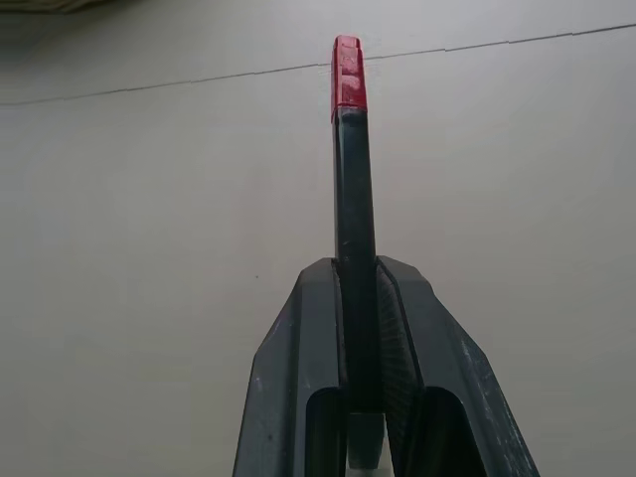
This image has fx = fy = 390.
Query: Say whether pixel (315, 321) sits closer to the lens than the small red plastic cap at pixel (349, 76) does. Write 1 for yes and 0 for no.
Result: 1
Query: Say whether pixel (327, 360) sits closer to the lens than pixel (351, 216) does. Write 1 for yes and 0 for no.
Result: 1
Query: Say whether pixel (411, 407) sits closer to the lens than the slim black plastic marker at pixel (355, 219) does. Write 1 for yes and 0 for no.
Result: 1
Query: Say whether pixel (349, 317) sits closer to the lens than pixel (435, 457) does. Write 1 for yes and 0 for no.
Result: 0
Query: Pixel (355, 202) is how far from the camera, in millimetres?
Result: around 96 mm
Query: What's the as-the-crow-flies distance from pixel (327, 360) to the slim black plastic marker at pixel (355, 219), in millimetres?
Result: around 41 mm
